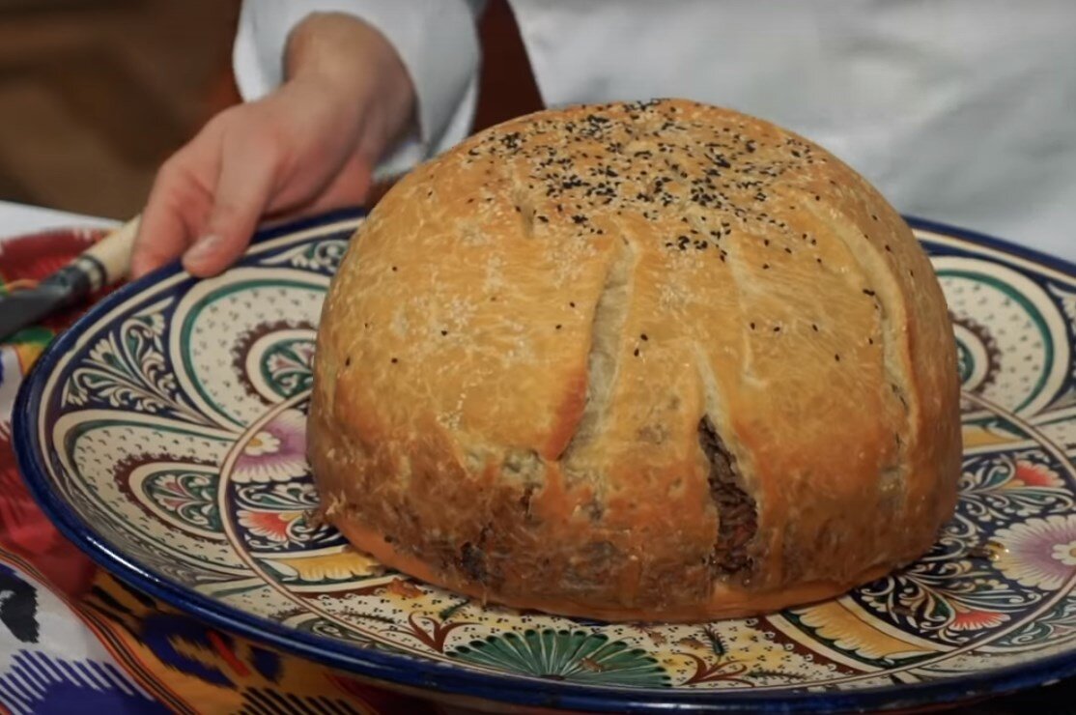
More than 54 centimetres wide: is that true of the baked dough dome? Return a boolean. false
